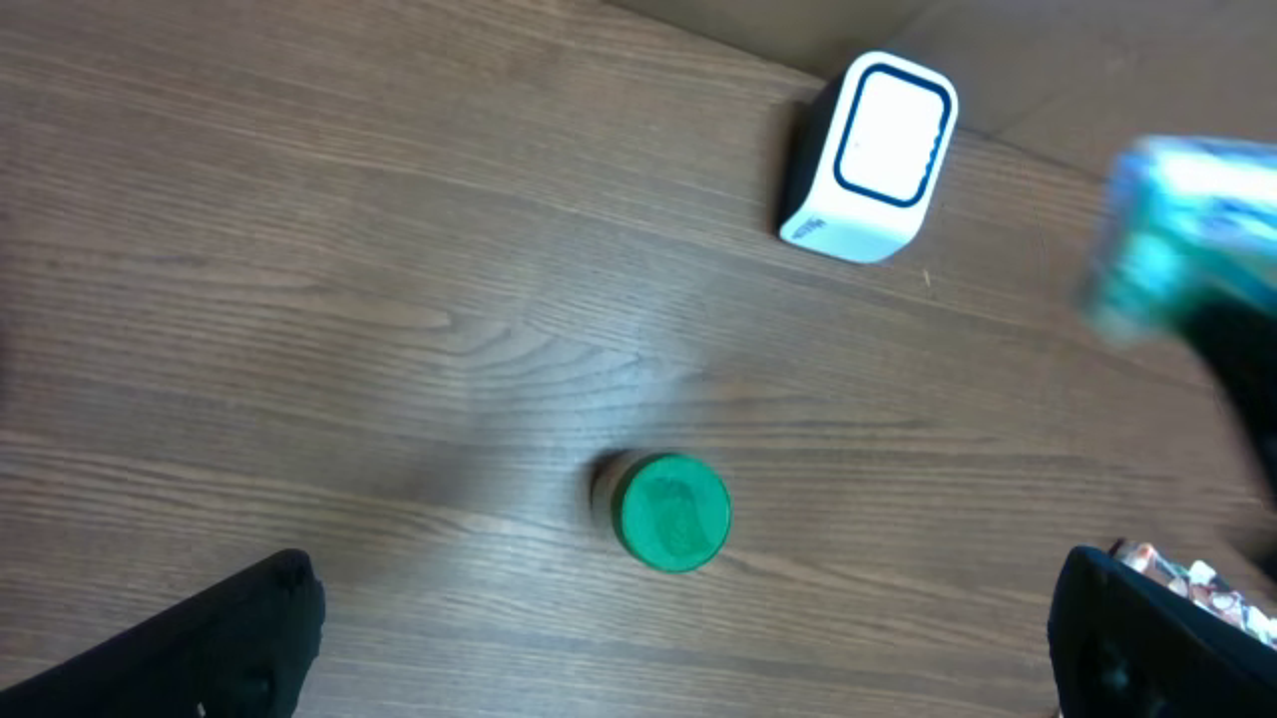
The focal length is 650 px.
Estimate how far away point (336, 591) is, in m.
0.393
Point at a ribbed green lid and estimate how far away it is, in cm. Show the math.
Position in the image: (671, 499)
Endpoints: (630, 470), (713, 553)
Span in pixels = √((713 − 630)² + (553 − 470)²) = 117 px
Physical span ≈ 6.7 cm
Distance from the camera = focal length × physical span ÷ span in pixels = 650 × 6.7 ÷ 117 = 37.2 cm
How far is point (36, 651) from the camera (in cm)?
35.2
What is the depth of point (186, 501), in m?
0.377
